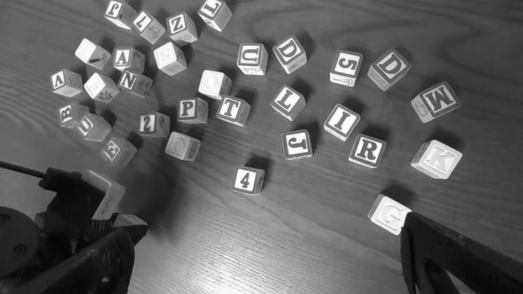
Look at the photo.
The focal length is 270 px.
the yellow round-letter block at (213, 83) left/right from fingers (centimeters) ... 6 left
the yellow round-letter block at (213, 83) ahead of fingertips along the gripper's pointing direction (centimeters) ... 27
